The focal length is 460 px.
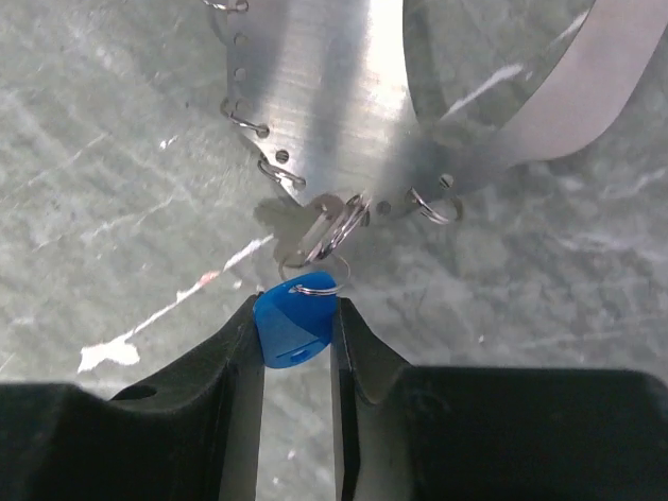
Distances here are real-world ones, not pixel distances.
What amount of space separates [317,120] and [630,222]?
0.108m

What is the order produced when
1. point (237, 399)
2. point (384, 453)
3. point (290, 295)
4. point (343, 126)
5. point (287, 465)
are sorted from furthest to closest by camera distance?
point (287, 465) > point (343, 126) > point (290, 295) > point (237, 399) > point (384, 453)

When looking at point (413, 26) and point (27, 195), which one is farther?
point (27, 195)

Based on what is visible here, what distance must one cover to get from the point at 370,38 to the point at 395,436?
131 millimetres

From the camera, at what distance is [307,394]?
7.50 inches

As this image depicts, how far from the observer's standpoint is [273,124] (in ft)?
0.514

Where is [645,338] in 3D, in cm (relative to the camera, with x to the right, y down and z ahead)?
(10.9, 3.1, 16.4)

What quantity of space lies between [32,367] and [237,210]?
0.427 ft

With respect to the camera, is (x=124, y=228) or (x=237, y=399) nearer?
(x=237, y=399)

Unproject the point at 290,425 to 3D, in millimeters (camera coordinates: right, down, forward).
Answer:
(-19, 75, 197)

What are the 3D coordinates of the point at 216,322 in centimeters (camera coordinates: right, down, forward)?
(-4.8, 2.9, 18.6)

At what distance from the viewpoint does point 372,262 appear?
0.168 meters

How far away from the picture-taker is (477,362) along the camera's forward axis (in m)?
0.175

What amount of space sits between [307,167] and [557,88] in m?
0.082

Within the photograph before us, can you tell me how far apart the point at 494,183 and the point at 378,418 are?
12.5 cm

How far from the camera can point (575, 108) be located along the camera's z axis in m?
0.143

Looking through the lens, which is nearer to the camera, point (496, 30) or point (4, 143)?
point (496, 30)

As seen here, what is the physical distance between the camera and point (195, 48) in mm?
153

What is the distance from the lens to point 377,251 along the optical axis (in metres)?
0.167

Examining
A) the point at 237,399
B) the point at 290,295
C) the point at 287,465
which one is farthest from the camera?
the point at 287,465

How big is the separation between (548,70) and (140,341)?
0.183 metres

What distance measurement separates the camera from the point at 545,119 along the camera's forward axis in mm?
146

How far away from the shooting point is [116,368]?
0.200 meters
